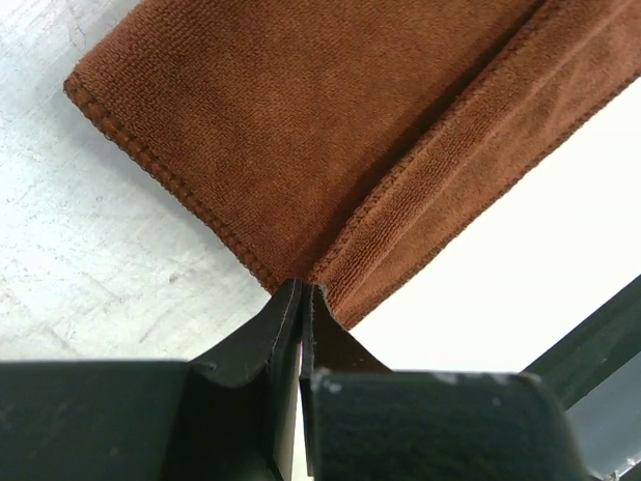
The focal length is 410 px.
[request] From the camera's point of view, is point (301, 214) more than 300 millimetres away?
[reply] no
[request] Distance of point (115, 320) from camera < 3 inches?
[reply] no
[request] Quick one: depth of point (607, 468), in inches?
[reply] Its depth is about 23.8 inches.
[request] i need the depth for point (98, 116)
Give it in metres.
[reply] Its depth is about 0.112 metres.
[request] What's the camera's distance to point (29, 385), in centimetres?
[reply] I'd estimate 3.2 centimetres.
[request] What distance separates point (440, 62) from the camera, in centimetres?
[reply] About 14.8 centimetres from the camera.
